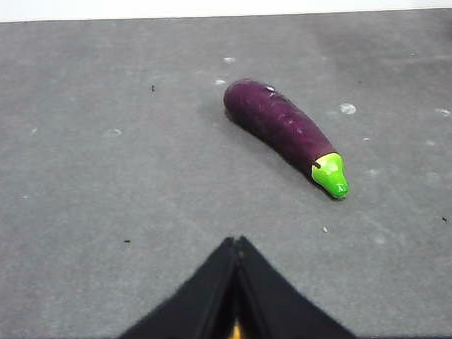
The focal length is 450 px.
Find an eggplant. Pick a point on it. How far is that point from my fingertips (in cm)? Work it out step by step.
Where the fingertips would meet: at (238, 269), depth ≈ 12.3 cm
Eggplant: at (286, 132), depth ≈ 36.5 cm
Ahead = object depth - fingertip depth = 36.5 - 12.3 = 24.2 cm
Right of the fingertips ≈ 4.1 cm
Down from the fingertips ≈ -5.3 cm
Distance = √(ahead² + right² + down²) = √(24.2² + 4.1² + (-5.3)²) = 25.1 cm
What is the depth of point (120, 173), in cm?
37.0
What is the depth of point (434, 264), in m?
0.283
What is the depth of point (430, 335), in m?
0.242
